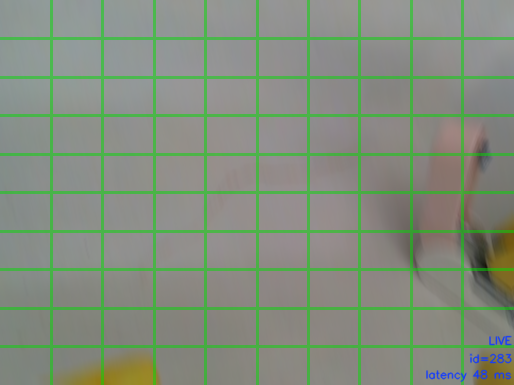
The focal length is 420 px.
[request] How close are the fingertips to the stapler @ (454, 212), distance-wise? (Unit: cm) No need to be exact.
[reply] Approx. 11 cm
